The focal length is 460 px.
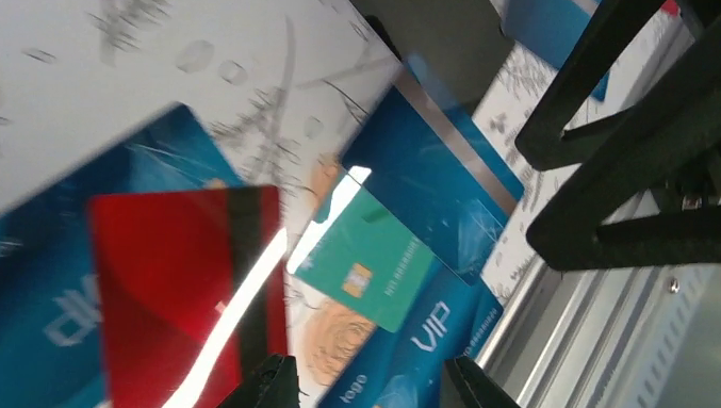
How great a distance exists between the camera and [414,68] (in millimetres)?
174

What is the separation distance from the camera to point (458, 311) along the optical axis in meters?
0.195

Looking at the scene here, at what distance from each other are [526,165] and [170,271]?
0.159 meters

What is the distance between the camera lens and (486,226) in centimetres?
20.0

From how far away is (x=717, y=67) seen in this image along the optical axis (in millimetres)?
76

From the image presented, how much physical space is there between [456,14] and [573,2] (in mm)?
81

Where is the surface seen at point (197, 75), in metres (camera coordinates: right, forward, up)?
(-0.047, 0.133, 0.037)

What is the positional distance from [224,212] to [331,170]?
3.9 centimetres

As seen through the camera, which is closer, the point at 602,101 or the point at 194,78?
the point at 194,78

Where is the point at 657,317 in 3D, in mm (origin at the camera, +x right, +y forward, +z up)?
(189, 288, -72)

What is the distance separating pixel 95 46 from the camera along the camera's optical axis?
0.119 m

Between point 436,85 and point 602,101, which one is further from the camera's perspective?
point 602,101

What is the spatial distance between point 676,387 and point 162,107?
364mm

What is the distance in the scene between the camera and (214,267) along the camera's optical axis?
0.138m

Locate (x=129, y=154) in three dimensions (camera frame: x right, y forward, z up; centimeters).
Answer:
(-6.2, 12.4, 1.3)

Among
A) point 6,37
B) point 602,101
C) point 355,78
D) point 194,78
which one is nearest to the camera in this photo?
point 6,37

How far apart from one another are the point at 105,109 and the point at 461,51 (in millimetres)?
131

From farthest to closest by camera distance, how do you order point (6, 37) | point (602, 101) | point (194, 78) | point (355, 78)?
1. point (602, 101)
2. point (355, 78)
3. point (194, 78)
4. point (6, 37)

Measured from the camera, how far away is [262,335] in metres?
0.147

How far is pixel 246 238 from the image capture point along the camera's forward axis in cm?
14.3

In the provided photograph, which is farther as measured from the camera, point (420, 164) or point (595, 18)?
point (420, 164)

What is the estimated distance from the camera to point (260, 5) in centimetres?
14.1

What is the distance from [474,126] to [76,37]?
5.59 inches
